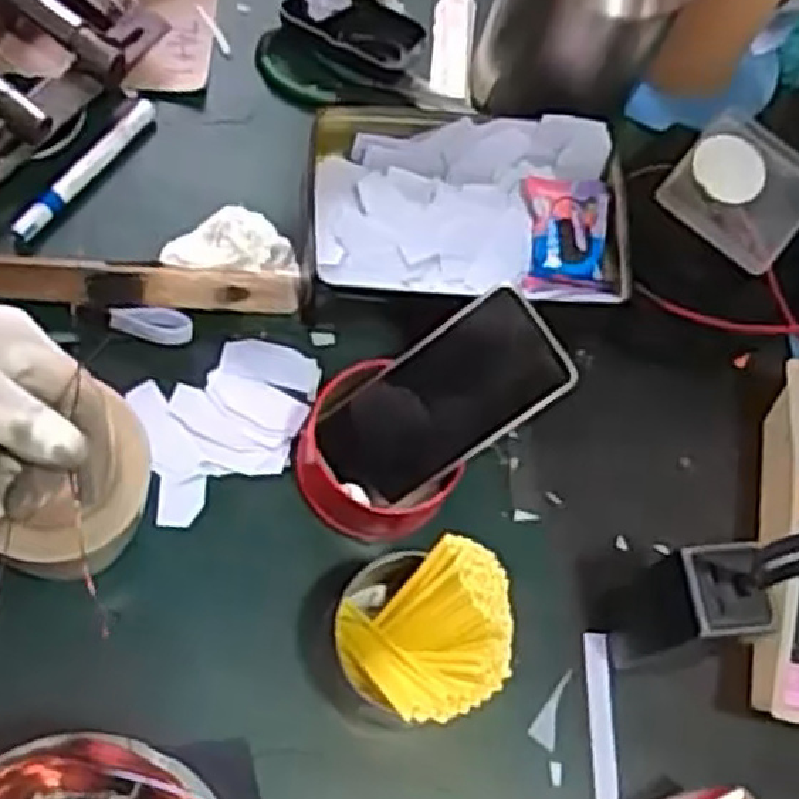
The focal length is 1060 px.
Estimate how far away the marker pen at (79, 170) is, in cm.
76.3
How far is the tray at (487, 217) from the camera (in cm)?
74.4
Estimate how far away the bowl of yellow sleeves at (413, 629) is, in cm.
63.8
